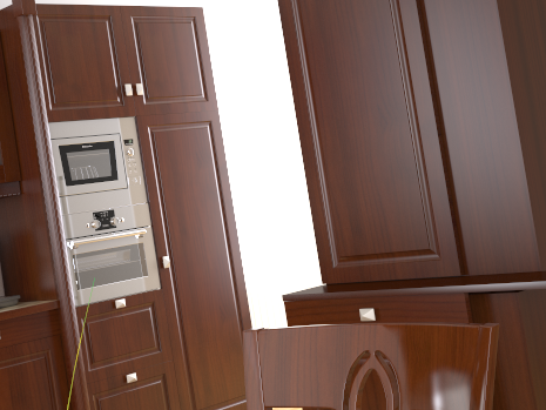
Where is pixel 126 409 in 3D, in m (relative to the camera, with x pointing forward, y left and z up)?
(4.32, 0.61, -0.85)

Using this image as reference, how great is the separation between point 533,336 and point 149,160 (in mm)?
2294

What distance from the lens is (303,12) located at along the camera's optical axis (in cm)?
314

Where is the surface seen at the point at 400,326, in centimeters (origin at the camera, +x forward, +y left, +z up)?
(111, -13, -13)

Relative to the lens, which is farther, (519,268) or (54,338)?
(54,338)

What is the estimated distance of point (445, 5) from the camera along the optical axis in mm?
2820

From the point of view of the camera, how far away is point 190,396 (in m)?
4.59

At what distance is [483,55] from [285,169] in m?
3.29

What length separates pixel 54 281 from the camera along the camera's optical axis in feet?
13.5

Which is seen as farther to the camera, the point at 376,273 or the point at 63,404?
the point at 63,404

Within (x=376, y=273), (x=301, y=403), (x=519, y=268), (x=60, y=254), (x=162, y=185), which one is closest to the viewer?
(x=301, y=403)

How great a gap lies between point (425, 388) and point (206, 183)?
3.74m

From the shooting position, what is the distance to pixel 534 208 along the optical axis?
2.73 meters

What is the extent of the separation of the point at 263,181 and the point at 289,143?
33cm

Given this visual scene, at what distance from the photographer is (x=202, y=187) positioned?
4758 millimetres

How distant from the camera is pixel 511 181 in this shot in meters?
2.75

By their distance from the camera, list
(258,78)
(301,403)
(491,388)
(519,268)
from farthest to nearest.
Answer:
1. (258,78)
2. (519,268)
3. (301,403)
4. (491,388)

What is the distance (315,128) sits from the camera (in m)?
3.17

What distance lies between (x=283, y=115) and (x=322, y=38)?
2951 millimetres

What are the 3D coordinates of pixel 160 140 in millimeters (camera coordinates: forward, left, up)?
(4605, 504, 289)

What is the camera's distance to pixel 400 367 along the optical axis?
110 cm

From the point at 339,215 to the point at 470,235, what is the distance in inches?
17.1
